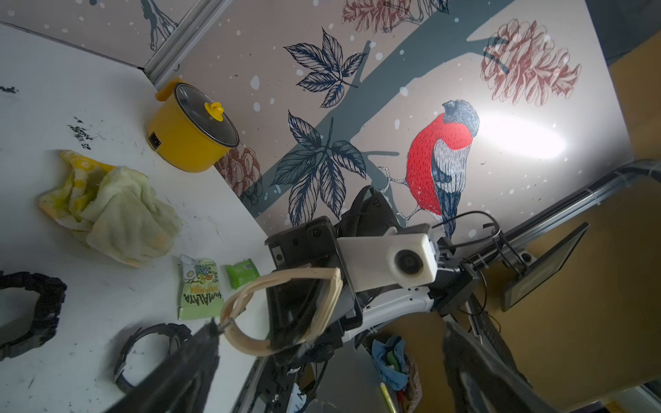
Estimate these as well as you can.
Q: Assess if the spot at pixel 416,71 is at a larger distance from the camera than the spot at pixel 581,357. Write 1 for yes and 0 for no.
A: 0
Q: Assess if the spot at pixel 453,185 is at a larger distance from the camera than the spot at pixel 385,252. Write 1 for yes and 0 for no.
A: 1
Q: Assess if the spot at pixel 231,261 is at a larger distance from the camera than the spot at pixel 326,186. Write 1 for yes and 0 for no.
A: 0
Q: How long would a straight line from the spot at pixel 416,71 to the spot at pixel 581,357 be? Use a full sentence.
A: The segment joining the spot at pixel 416,71 and the spot at pixel 581,357 has a length of 1084mm.
